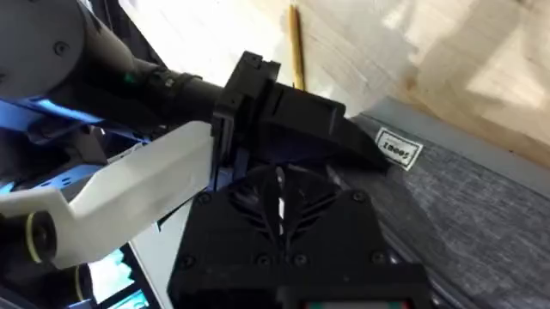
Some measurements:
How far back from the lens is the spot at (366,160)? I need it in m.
Roughly 0.216 m from the viewpoint.
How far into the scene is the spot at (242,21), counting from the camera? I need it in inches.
Around 16.1 in.
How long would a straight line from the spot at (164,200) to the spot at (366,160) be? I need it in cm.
I'd say 13.4 cm.
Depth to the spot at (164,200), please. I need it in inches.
Close to 7.6 in.
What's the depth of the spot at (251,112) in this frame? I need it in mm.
The camera is 191 mm from the spot at (251,112).
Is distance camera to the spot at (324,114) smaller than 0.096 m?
No
